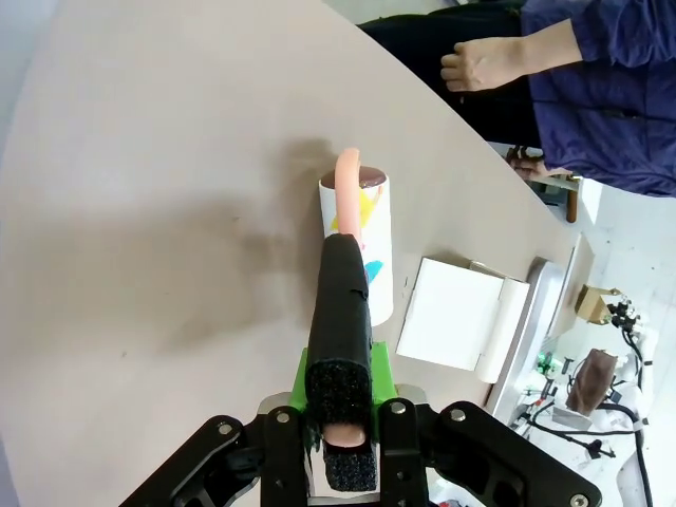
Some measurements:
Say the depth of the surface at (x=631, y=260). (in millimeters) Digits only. 3074
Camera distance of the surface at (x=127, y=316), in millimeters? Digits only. 172
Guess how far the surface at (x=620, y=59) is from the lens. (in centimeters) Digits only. 34.3
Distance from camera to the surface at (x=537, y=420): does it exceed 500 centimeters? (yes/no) no
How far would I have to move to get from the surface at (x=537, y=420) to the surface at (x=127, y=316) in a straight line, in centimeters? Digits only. 286.1
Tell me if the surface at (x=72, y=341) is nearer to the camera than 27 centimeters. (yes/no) yes
